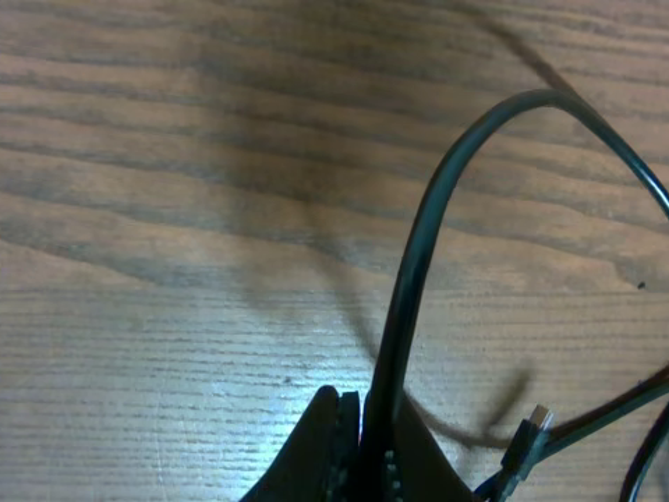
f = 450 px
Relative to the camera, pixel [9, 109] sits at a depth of 0.14 m.
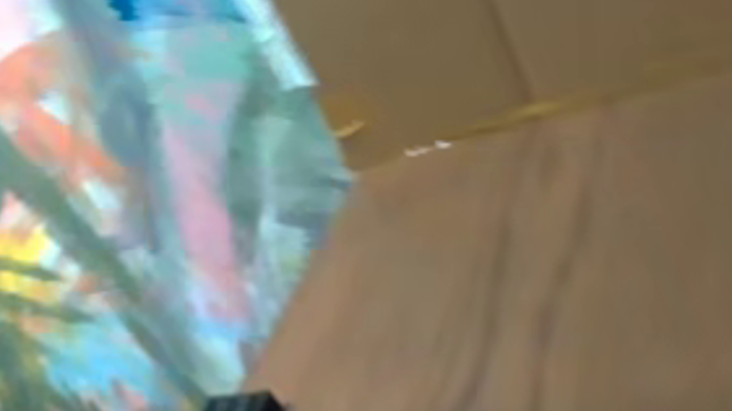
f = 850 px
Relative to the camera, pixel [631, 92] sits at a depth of 0.77 m.
